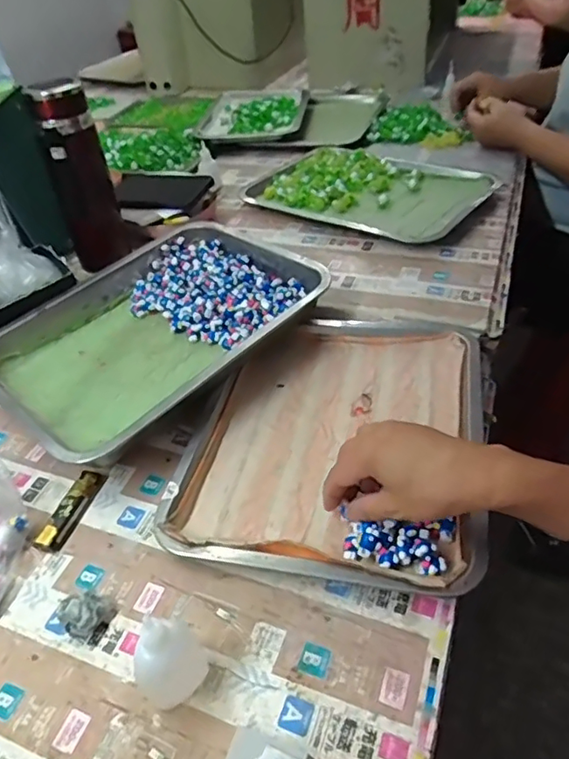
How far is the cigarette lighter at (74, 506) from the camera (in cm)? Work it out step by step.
Edge pixels: (97, 472), (42, 550)
Physical size ≈ 8.5 cm
Apparent size = √((97 − 42)² + (550 − 472)²) = 95 px
Focal length ≈ 560 px
Depth = focal length × physical size ÷ apparent size = 560 × 8.5 ÷ 95 = 50.1 cm
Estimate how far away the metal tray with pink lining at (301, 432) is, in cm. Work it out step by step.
Edge pixels: (154, 518), (487, 518)
Physical size ≈ 31.2 cm
Apparent size = 487 − 154 = 333 px
Depth = focal length × physical size ÷ apparent size = 560 × 31.2 ÷ 333 = 52.5 cm
